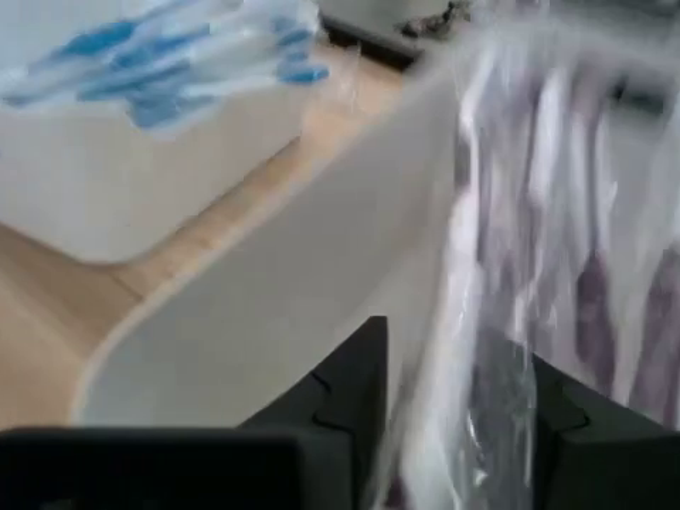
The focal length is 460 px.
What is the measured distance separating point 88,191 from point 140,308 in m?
0.053

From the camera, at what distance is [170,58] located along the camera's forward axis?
0.244 m

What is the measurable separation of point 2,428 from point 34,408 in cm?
1.0

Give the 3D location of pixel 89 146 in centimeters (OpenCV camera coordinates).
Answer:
(-9.4, -4.1, 18.3)

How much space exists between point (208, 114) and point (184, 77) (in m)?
0.030

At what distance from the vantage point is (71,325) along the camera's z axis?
20.0 centimetres

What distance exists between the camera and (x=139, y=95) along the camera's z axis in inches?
9.75

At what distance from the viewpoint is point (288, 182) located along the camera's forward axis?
0.289 metres

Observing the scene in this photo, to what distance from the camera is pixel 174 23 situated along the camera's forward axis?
25.2cm

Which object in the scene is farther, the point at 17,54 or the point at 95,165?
the point at 17,54

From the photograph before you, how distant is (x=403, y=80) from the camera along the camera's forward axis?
0.427 metres

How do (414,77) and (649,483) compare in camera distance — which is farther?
(414,77)

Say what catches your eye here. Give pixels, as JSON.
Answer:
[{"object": "wrapped brushes", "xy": [592, 269]}]

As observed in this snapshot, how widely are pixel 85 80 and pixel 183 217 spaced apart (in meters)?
0.085

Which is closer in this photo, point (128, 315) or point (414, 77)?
point (128, 315)

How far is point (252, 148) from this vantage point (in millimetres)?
283

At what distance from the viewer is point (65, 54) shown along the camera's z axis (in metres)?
0.244

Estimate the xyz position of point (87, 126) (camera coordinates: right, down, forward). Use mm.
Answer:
(-92, -47, 177)
